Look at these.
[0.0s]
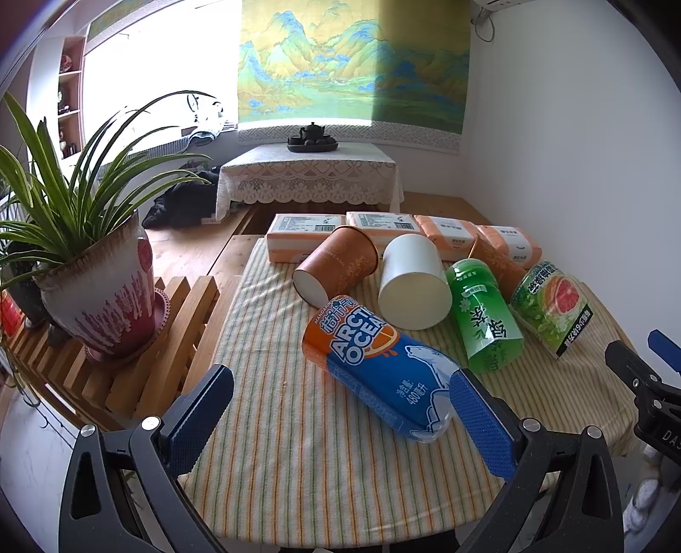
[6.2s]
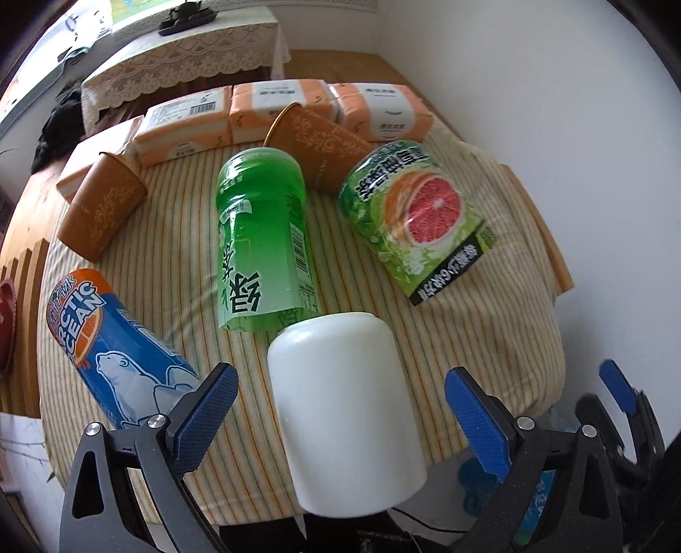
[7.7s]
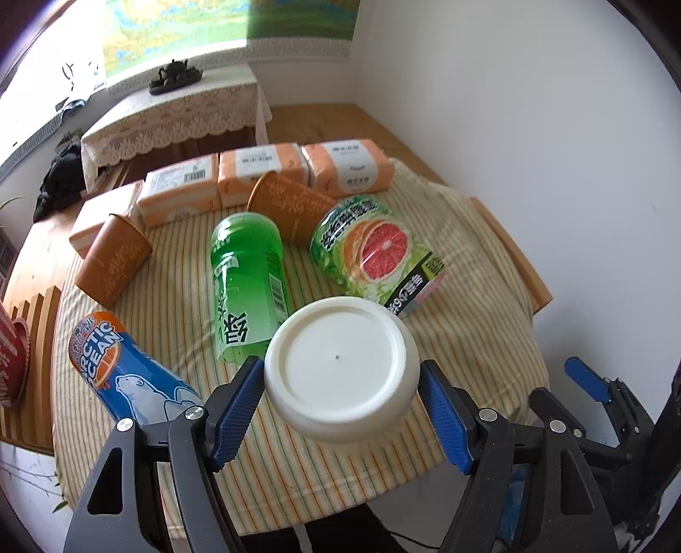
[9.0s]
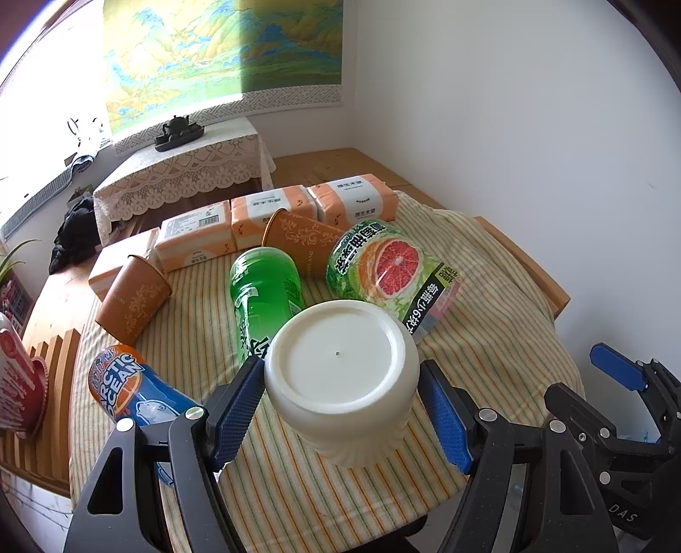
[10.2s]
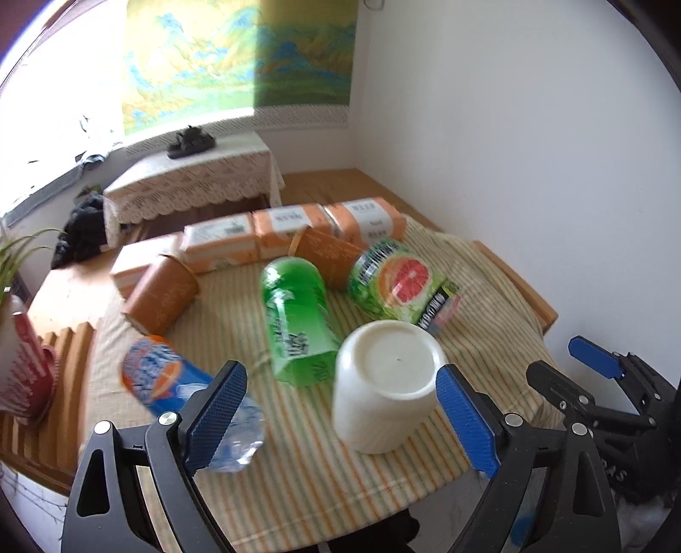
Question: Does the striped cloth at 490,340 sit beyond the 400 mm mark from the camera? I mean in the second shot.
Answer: Nope

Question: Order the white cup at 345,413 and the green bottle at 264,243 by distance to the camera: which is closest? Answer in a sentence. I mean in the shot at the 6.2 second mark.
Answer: Of the white cup at 345,413 and the green bottle at 264,243, the camera is closer to the white cup.

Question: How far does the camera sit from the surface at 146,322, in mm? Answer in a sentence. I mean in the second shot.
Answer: From where the picture was taken, the surface at 146,322 is about 163 mm away.

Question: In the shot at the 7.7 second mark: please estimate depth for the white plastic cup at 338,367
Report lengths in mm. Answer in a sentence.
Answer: The white plastic cup at 338,367 is at a depth of 103 mm.

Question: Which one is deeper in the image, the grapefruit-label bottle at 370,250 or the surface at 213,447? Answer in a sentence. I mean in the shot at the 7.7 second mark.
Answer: Checking the surface at 213,447 against the grapefruit-label bottle at 370,250, the farther from the camera turns out to be the grapefruit-label bottle at 370,250.

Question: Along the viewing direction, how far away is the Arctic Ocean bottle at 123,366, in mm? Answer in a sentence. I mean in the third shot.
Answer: The Arctic Ocean bottle at 123,366 has a depth from the camera of 128 mm.

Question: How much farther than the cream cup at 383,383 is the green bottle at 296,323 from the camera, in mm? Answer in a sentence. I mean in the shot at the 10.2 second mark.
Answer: Seen from the camera, the green bottle at 296,323 lies further off than the cream cup at 383,383 by about 75 mm.

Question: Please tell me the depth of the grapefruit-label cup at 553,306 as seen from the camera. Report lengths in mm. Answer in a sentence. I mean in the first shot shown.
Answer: Measured from the camera, the grapefruit-label cup at 553,306 is 221 mm away.

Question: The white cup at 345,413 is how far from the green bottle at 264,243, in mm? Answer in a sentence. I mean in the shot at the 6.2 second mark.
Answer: The real-world distance between the green bottle at 264,243 and the white cup at 345,413 is approximately 98 mm.

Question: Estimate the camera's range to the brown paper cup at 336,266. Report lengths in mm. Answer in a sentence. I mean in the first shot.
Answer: In camera coordinates, the brown paper cup at 336,266 has a depth of 275 mm.

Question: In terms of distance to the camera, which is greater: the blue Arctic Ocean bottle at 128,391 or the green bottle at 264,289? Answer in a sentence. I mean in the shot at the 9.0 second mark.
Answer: Depth comparison of the blue Arctic Ocean bottle at 128,391 and the green bottle at 264,289: the farther is the green bottle.

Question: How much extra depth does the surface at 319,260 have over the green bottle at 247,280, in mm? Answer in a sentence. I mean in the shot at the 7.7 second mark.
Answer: From the camera, the surface at 319,260 is more distant than the green bottle at 247,280 by 37 mm.

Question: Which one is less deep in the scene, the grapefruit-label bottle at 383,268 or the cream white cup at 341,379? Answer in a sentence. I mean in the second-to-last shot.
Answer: Between the grapefruit-label bottle at 383,268 and the cream white cup at 341,379, the one that comes first in depth is the cream white cup.

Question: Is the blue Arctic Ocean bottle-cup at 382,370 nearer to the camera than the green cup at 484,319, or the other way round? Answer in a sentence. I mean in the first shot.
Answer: Looking at the green cup at 484,319 and the blue Arctic Ocean bottle-cup at 382,370, what sits nearer the lens is the blue Arctic Ocean bottle-cup.

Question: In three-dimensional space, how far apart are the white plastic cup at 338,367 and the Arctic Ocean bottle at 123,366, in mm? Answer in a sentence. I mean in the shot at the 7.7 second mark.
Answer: The direct distance between the white plastic cup at 338,367 and the Arctic Ocean bottle at 123,366 works out to 152 mm.

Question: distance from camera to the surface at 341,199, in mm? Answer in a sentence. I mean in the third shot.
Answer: The camera sees the surface at 341,199 at a depth of 340 mm.

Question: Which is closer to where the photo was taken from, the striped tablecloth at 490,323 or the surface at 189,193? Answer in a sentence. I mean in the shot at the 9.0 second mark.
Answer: Of the surface at 189,193 and the striped tablecloth at 490,323, the one nearer the lens is the striped tablecloth at 490,323.

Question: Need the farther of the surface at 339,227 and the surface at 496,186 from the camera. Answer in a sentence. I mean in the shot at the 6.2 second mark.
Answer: Comparing the surface at 339,227 with the surface at 496,186, the object at greater depth is the surface at 496,186.

